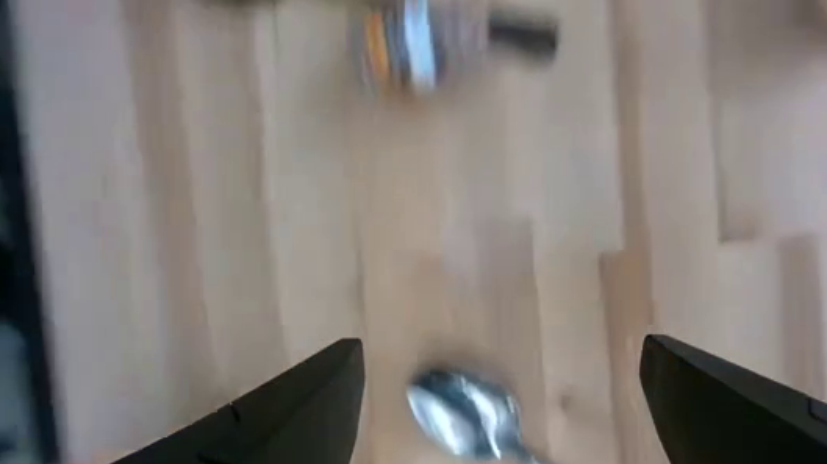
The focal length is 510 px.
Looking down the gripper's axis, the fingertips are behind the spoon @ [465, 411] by 11 centimetres.
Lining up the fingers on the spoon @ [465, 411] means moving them 1 centimetre left and 9 centimetres down.
